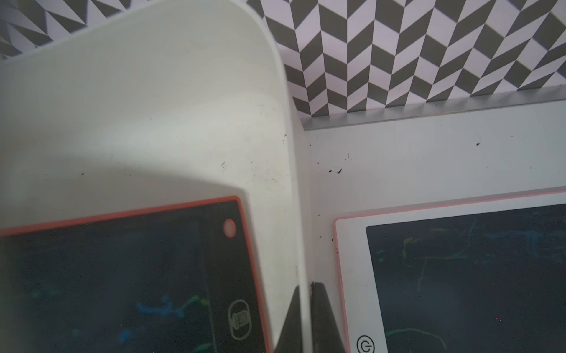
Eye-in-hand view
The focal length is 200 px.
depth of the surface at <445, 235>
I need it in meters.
Around 0.172 meters.

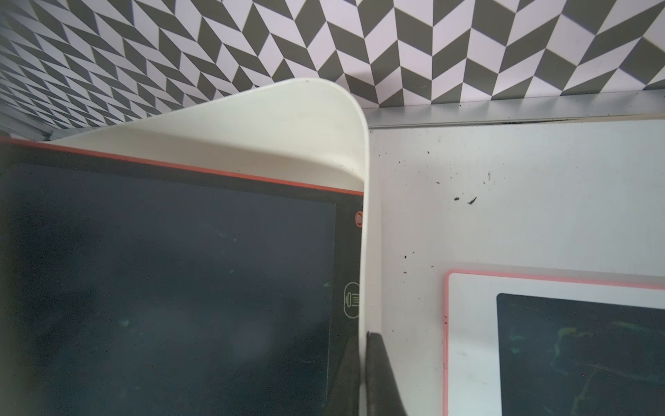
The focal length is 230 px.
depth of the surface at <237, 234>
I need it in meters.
Around 0.117 meters.

